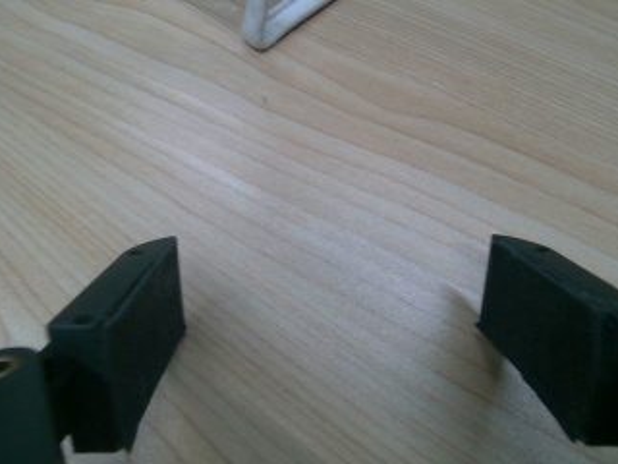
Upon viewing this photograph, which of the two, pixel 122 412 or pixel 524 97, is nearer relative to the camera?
pixel 122 412

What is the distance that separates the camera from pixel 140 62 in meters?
0.148

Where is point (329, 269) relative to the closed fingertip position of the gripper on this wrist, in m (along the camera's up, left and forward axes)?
(-0.002, 0.001, 0.001)

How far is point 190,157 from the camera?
0.421 feet

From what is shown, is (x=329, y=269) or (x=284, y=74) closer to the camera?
(x=329, y=269)

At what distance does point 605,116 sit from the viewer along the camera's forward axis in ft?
0.474

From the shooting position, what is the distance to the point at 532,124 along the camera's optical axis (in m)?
0.142

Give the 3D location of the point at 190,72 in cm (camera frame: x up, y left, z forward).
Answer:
(5.6, 4.2, 14.6)

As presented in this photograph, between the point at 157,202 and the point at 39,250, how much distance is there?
0.110ft

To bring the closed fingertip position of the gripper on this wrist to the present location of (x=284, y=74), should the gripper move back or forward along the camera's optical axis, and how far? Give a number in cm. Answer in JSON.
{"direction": "forward", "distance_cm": 3.5}

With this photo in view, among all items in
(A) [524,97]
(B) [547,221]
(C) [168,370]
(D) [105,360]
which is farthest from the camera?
(A) [524,97]

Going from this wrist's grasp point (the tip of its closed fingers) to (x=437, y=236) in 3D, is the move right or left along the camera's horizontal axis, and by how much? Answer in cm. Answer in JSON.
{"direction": "right", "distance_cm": 3.0}

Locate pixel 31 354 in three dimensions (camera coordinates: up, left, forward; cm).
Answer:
(-1.8, 4.0, 5.9)

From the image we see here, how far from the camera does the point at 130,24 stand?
0.158 metres

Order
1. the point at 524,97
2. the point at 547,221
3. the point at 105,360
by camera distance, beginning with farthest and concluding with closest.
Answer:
the point at 524,97, the point at 547,221, the point at 105,360

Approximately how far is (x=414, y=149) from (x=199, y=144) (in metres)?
0.068

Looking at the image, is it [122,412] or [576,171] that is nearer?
[122,412]

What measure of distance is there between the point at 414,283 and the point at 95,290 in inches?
3.05

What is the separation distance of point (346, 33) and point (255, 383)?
130 millimetres

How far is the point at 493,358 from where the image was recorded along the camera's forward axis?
0.341 ft

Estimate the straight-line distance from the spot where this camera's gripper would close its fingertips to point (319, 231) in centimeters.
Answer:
1.1

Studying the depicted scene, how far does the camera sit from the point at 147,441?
0.091 m

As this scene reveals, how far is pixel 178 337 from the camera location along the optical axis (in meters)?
0.101

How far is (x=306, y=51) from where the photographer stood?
0.506ft

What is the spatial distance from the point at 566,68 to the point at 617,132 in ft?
0.103

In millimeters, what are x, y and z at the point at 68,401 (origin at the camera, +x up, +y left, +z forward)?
(-25, 35, 60)

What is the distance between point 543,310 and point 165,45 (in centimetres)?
14.8
